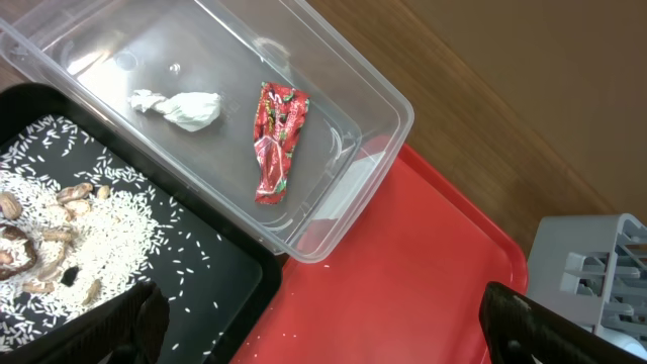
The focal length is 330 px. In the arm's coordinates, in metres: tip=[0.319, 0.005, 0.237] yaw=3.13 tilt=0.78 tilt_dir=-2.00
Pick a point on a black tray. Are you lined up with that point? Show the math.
Black tray: pixel (239, 283)
Going straight down, the gripper lands at: (227, 273)
Gap right in the image ≈ 0.011 m
Gap up in the image ≈ -0.010 m
Image right, in the arm's axes = (cos(yaw), sin(yaw)) = (cos(3.13), sin(3.13)) = (-1.000, 0.012)
Image up, in the arm's axes = (-sin(yaw), cos(yaw)) = (-0.012, -1.000)
Move = gap right × image right + gap up × image up = 0.011 × (-1.000, 0.012) + (-0.010) × (-0.012, -1.000) = (-0.011, 0.010) m
Goal = tip + move = (0.319, 0.005) + (-0.011, 0.010) = (0.308, 0.015) m
Length of the move = √((-0.011)² + 0.010²) = 0.015 m
Lined up (within 0.02 m)? 0.015 < 0.02, so yes
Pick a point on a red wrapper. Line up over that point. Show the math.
Red wrapper: pixel (284, 102)
Going straight down, the gripper lands at: (227, 273)
Gap right in the image ≈ 0.045 m
Gap up in the image ≈ 0.183 m
Image right, in the arm's axes = (cos(yaw), sin(yaw)) = (cos(3.13), sin(3.13)) = (-1.000, 0.012)
Image up, in the arm's axes = (-sin(yaw), cos(yaw)) = (-0.012, -1.000)
Move = gap right × image right + gap up × image up = 0.045 × (-1.000, 0.012) + 0.183 × (-0.012, -1.000) = (-0.047, -0.182) m
Goal = tip + move = (0.319, 0.005) + (-0.047, -0.182) = (0.272, -0.177) m
Length of the move = √((-0.047)² + (-0.182)²) = 0.188 m
Lined up already (within 0.02 m)? 0.188 ≥ 0.02, so no
